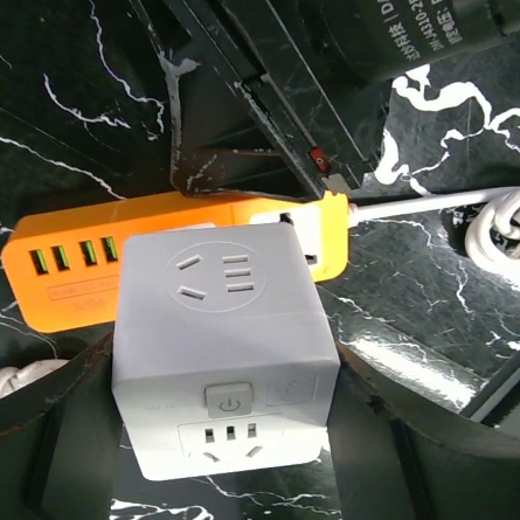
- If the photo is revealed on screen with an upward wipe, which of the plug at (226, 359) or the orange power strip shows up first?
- The plug
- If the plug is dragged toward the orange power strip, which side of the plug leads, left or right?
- Left
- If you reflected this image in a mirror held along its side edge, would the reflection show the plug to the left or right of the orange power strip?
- Left
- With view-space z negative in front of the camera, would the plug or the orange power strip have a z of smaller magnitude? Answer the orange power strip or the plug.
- The plug
